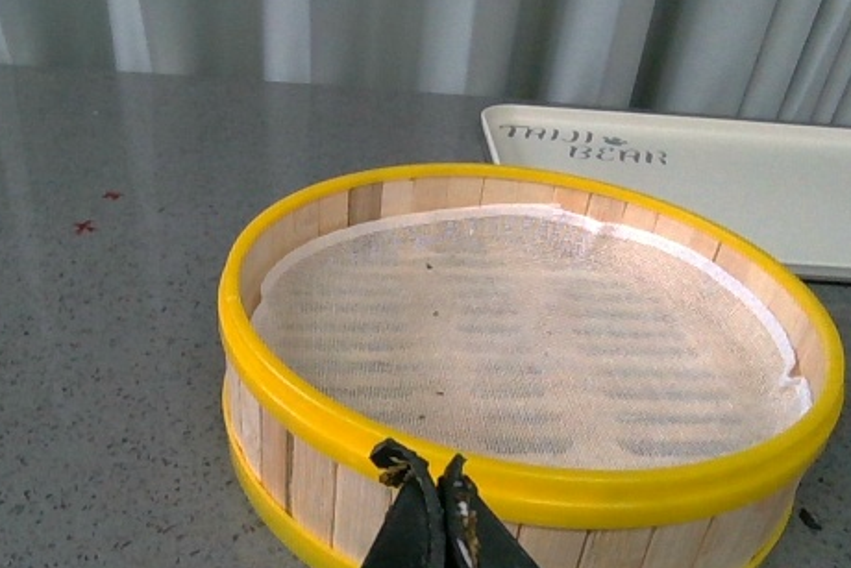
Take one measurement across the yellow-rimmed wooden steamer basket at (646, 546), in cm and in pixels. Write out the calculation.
Actual size ≈ 17.9 cm
Edge pixels: (220, 329), (815, 457)
Size in pixels = sqrt((815 - 220)^2 + (457 - 329)^2) = 609 px
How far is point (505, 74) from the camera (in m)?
0.71
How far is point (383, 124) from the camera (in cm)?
62.4
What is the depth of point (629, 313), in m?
0.32
